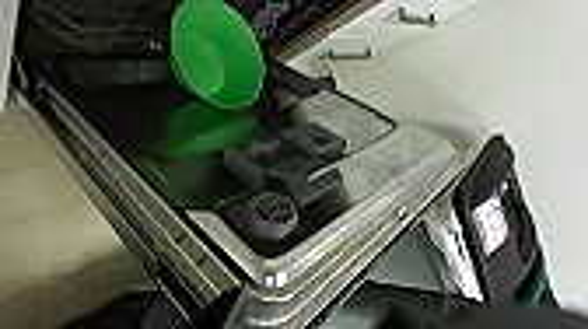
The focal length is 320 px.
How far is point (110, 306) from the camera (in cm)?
63.4
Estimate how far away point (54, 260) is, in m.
0.71
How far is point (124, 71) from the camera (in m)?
0.62
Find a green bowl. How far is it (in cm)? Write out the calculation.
Pixel: (218, 57)
Endpoints: (173, 54), (260, 54)
Apparent size = 260 - 173 = 87 px
Physical size ≈ 18.2 cm
Distance = focal length × physical size / apparent size = 320 × 18.2 / 87 = 66.9 cm
